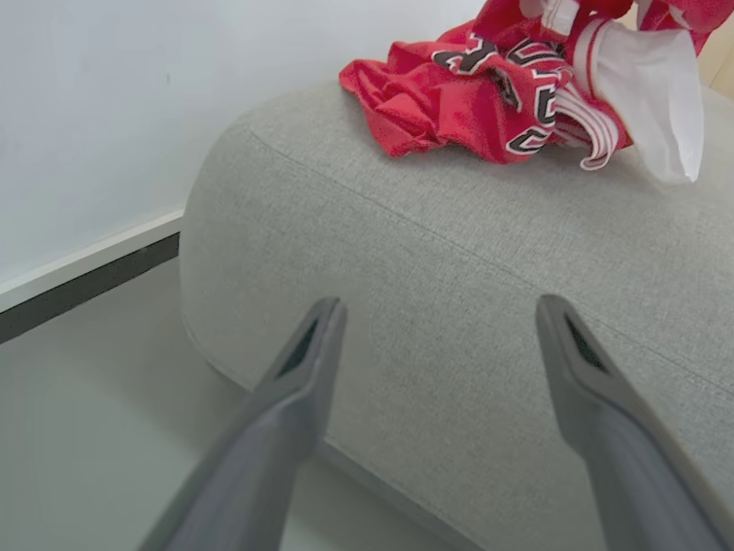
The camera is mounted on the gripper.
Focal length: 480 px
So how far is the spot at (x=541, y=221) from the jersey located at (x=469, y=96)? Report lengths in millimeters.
roughly 98 mm
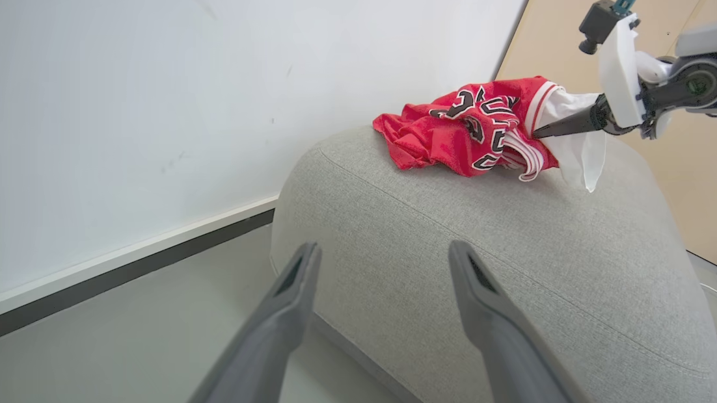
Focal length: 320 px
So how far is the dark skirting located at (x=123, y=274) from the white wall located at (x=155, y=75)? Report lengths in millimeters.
roughly 327 mm
